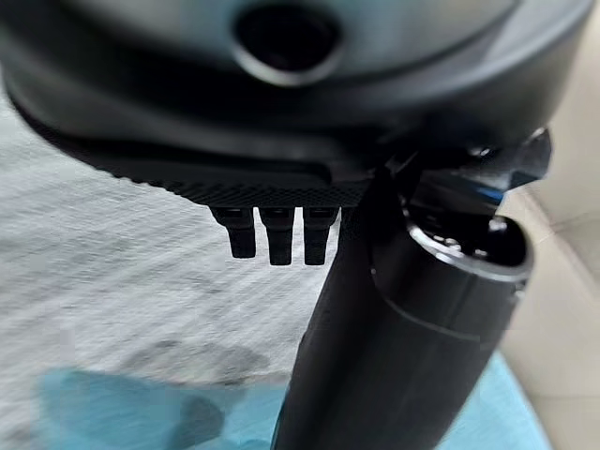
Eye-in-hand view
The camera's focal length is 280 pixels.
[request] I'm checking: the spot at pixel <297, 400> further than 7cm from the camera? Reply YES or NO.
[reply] YES
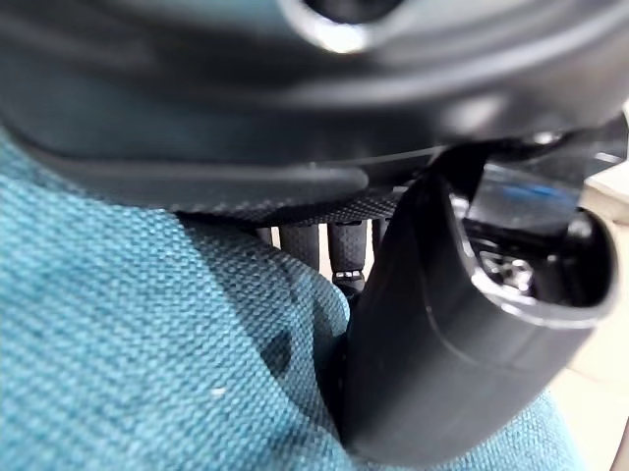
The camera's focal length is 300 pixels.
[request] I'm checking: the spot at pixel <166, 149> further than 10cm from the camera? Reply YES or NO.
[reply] NO
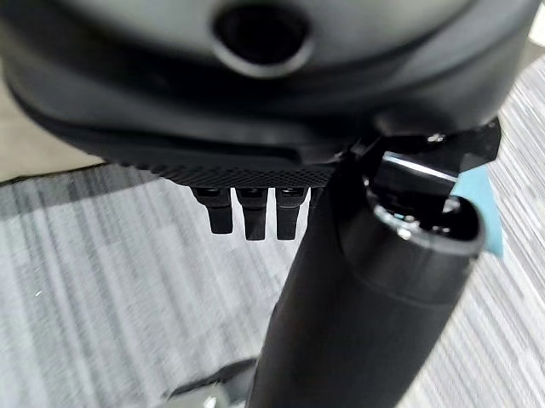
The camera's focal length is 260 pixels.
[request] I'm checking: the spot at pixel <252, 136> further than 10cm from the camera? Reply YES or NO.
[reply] NO
